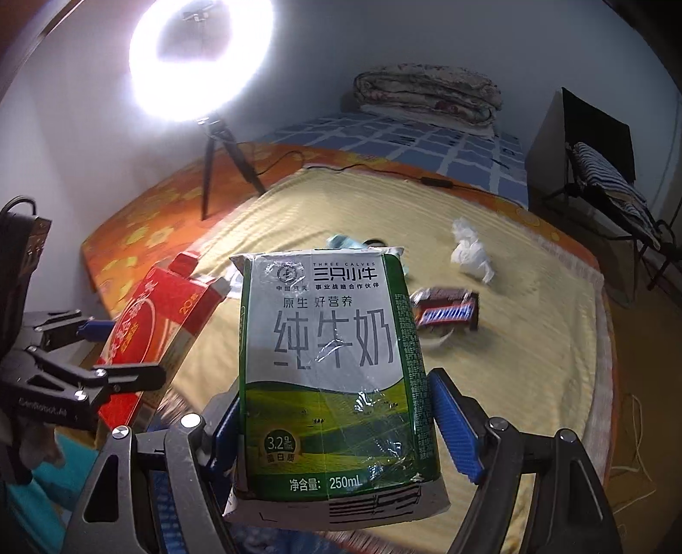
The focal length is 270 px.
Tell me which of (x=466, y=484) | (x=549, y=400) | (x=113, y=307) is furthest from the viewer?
(x=113, y=307)

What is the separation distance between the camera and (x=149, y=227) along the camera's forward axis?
464 mm

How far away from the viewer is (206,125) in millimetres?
364

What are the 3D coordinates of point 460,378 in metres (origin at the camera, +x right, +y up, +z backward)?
(0.114, -0.095, -0.220)

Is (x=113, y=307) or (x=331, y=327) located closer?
(x=331, y=327)

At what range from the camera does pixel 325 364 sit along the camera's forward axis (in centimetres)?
9.8

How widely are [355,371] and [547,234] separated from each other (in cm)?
54.9

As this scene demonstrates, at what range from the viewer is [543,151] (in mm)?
1162

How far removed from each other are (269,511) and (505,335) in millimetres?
281

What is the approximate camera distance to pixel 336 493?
0.07 metres

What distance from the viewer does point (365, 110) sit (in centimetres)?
116.7

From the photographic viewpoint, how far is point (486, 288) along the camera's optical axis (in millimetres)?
296

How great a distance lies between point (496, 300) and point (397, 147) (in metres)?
0.66

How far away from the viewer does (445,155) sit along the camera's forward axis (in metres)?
0.73

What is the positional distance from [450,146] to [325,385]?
3.189 ft

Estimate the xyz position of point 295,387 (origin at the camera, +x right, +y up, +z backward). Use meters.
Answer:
(-0.017, -0.041, -0.091)

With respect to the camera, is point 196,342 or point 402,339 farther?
point 196,342

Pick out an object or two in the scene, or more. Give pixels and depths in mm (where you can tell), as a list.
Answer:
- chair (602, 128)
- red box (155, 325): 158 mm
- ring light (202, 54)
